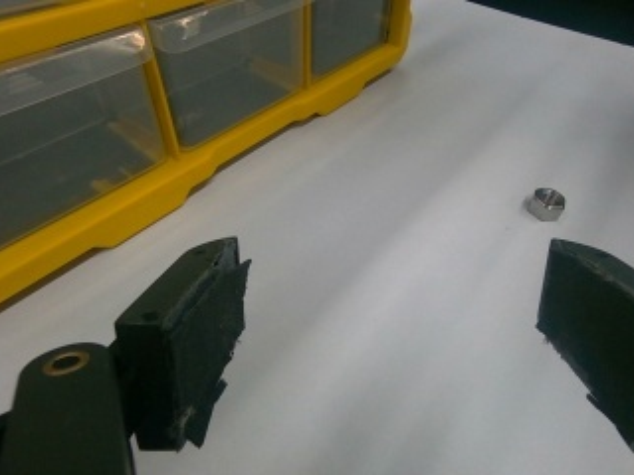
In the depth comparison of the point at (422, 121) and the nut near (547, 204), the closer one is the nut near (547, 204).
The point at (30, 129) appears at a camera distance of 20.5 cm.
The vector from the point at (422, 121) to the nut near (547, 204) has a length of 12.9 cm.
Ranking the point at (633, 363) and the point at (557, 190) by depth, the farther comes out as the point at (557, 190).
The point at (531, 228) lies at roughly 27.4 cm from the camera.
